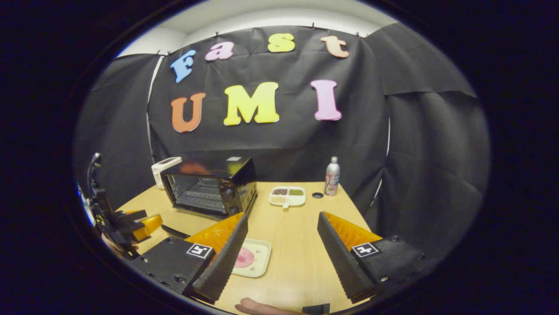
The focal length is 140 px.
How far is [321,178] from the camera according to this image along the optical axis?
846 millimetres

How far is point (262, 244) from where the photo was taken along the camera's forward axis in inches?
12.66

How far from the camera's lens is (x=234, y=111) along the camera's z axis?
788 mm

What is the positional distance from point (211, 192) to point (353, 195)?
858 millimetres

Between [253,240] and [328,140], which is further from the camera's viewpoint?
[328,140]

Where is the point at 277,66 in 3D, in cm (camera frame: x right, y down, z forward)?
(-2.1, -67.3, 69.7)

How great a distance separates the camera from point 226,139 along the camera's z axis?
83.1 cm

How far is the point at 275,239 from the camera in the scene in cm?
35.8

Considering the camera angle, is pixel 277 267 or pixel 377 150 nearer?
pixel 277 267

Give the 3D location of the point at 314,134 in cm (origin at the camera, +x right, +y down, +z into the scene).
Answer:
(19.6, -17.3, 78.1)

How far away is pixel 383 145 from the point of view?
71.4 centimetres

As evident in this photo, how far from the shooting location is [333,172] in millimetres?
550

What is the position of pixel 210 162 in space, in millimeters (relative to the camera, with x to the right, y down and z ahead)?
(-294, 8, 535)

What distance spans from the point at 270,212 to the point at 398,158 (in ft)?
2.544

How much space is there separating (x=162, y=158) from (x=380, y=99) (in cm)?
166.6

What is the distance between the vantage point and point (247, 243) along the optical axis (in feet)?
1.074

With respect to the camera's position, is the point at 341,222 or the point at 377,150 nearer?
the point at 341,222

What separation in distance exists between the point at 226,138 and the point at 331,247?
2.848 feet

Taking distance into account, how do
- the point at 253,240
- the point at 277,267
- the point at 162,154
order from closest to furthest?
the point at 277,267 < the point at 253,240 < the point at 162,154

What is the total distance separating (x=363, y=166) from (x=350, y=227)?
827 mm

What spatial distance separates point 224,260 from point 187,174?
1.436 feet

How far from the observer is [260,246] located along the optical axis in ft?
1.043

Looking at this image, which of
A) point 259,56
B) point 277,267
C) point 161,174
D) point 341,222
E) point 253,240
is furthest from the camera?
point 259,56
